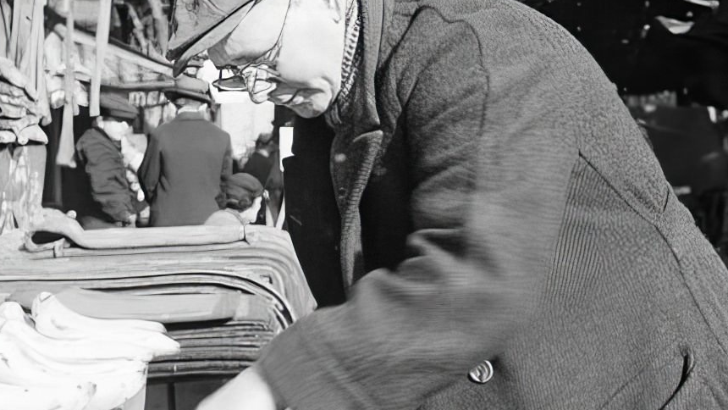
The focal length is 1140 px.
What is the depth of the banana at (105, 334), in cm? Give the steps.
Edges: (34, 328), (177, 343)
Actual size ≈ 30.8 cm
Apparent size = sqrt((177 - 34)^2 + (343 - 328)^2) = 144 px
Depth = focal length * actual size / apparent size = 1140 * 30.8 / 144 = 243.8 cm
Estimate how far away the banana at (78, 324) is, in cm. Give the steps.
Edges: (33, 300), (164, 335)
Actual size ≈ 30.0 cm
Apparent size = sqrt((164 - 33)^2 + (335 - 300)^2) = 136 px
Depth = focal length * actual size / apparent size = 1140 * 30.0 / 136 = 251.5 cm
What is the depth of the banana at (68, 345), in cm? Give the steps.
Edges: (7, 335), (153, 357)
Actual size ≈ 30.4 cm
Apparent size = sqrt((153 - 7)^2 + (357 - 335)^2) = 148 px
Depth = focal length * actual size / apparent size = 1140 * 30.4 / 148 = 234.2 cm
